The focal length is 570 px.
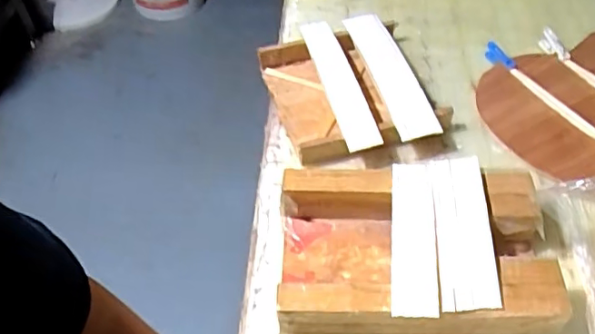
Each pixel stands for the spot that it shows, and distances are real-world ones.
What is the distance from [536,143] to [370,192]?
265 mm

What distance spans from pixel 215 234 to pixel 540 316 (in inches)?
68.22

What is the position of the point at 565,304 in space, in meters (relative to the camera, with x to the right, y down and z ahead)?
(0.248, 0.128, 0.503)

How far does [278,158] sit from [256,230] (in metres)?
0.106

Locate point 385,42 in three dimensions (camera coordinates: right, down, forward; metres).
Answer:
(0.128, -0.181, 0.809)

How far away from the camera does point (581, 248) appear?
1.814ft

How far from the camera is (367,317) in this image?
0.515 m

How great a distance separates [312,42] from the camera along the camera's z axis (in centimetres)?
84.4

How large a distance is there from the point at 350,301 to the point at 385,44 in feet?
1.412

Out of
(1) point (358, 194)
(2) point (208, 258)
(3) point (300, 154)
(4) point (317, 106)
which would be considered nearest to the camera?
(1) point (358, 194)

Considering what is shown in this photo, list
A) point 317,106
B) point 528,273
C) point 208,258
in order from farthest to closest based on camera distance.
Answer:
point 208,258 > point 317,106 > point 528,273

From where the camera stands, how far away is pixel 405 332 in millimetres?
530

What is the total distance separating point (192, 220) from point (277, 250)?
5.134 feet

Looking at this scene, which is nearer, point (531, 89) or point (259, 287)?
point (259, 287)

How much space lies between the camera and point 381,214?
61.4 cm

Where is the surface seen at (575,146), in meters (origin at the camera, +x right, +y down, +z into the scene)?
(0.358, -0.026, 0.699)

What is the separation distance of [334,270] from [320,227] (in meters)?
0.053

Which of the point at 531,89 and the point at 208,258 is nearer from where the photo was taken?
the point at 531,89

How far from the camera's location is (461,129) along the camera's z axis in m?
0.719

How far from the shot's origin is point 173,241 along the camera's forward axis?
7.049 ft

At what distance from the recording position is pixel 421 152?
27.89 inches

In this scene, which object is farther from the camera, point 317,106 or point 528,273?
point 317,106

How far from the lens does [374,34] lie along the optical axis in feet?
2.649
